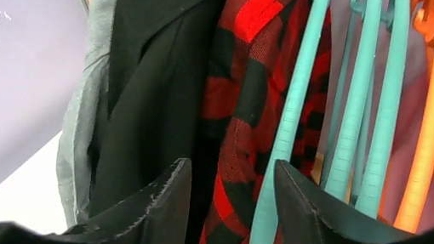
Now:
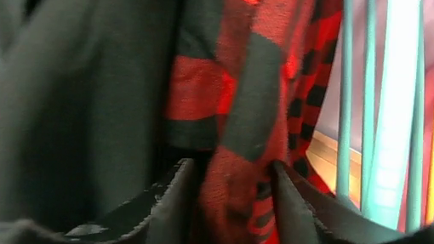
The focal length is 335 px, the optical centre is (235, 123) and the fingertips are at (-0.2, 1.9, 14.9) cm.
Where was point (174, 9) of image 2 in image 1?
[207, 49]
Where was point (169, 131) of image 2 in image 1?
[203, 126]
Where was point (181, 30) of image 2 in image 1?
[210, 61]
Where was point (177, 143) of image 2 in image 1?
[207, 134]
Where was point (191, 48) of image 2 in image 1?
[215, 71]
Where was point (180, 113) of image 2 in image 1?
[210, 114]
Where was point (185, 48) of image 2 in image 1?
[212, 72]
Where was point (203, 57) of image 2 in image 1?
[223, 76]
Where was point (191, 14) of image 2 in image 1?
[216, 51]
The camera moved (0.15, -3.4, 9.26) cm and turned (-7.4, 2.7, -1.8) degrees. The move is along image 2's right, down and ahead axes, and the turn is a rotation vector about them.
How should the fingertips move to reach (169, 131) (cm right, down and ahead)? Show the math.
Same point in image 1: (203, 126)
Lens distortion: small
Corrected for the turn = (203, 126) rotated by (7.4, -2.7, 1.8) degrees = (187, 81)
Shift in y = 81 - 131 = -50 px
Pixels from centre = 81 - 123 = -42 px
Depth = (focal length * move down - pixels from centre * move ahead) / shift = (335 * (-3.4) - (-42) * 9.26) / (-50) = (-1139 - (-388.92)) / (-50) = -750.08 / (-50) = 15.0 cm
Right of the camera = (x - centre x) * depth / focal length = (169 - 235) * 15.0 / 335 = -3.0 cm
Down from the camera = (y - centre y) * depth / focal length = (131 - 123) * 15.0 / 335 = 0.4 cm
From the fingertips = (right, down, depth) - fingertips = (-3.0, 0.4, 15.0) - (-0.2, 1.9, 14.9) = (-2.8, -1.5, 0.1) cm
Between the fingers? maybe
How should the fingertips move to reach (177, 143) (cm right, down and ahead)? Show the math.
Same point in image 1: (207, 134)
Lens distortion: small
Corrected for the turn = (207, 134) rotated by (7.4, -2.7, 1.8) degrees = (191, 89)
Shift in y = 89 - 143 = -54 px
Pixels from centre = 89 - 123 = -34 px
Depth = (focal length * move down - pixels from centre * move ahead) / shift = (335 * (-3.4) - (-34) * 9.26) / (-54) = (-1139 - (-314.84)) / (-54) = -824.16 / (-54) = 15.3 cm
Right of the camera = (x - centre x) * depth / focal length = (177 - 235) * 15.3 / 335 = -2.6 cm
Down from the camera = (y - centre y) * depth / focal length = (143 - 123) * 15.3 / 335 = 0.9 cm
From the fingertips = (right, down, depth) - fingertips = (-2.6, 0.9, 15.3) - (-0.2, 1.9, 14.9) = (-2.4, -1.0, 0.4) cm
Between the fingers? maybe
